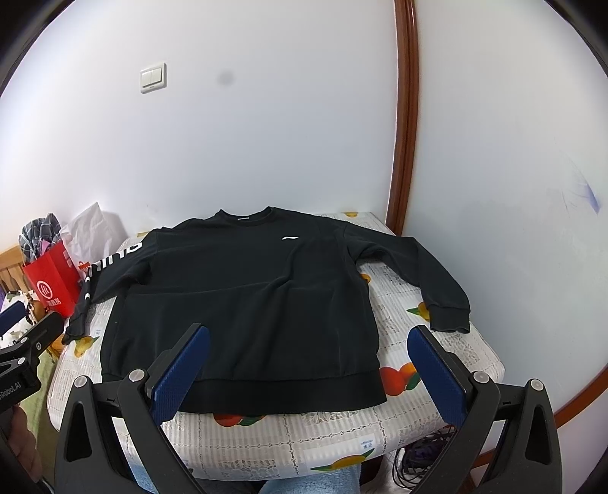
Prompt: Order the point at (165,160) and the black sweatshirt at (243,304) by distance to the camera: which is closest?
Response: Comparing how far the point at (165,160) and the black sweatshirt at (243,304) are from the camera, the nearer is the black sweatshirt at (243,304).

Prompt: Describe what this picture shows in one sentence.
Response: A black long-sleeved sweatshirt lies spread out on a table with a fruit-and-print patterned cover against a white wall, with bags to the left and gripper jaws with blue pads in the foreground.

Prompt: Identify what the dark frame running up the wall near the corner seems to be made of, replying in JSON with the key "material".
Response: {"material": "wood"}

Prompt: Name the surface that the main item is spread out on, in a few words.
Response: A table with a patterned cover

